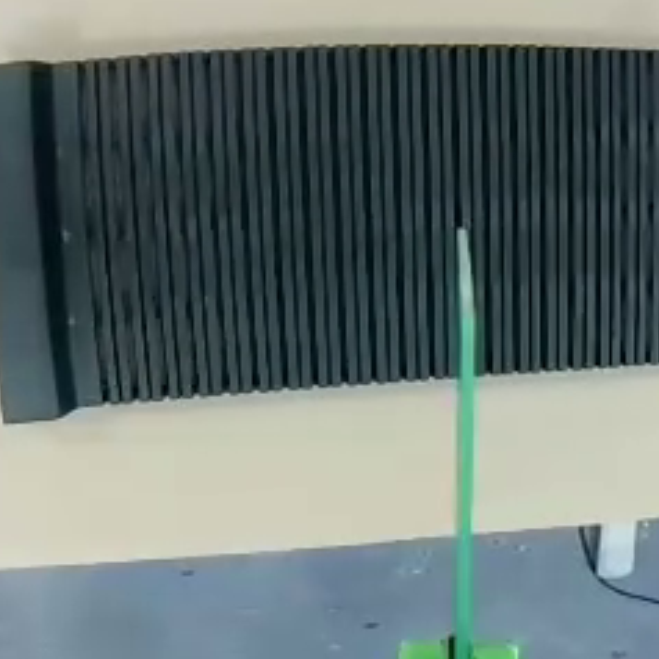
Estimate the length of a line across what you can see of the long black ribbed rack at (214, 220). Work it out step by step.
Physical size ≈ 17.6 cm
Edge pixels: (417, 48), (439, 377)
Apparent size = √((439 − 417)² + (377 − 48)²) = 330 px
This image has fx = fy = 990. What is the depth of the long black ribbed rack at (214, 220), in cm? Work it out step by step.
Depth = focal length × physical size ÷ apparent size = 990 × 17.6 ÷ 330 = 52.8 cm
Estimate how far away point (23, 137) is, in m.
0.432
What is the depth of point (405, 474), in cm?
56.7
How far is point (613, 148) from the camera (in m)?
0.519
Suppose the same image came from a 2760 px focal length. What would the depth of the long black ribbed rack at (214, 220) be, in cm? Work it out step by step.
Depth = focal length × physical size ÷ apparent size = 2760 × 17.6 ÷ 330 = 147.2 cm
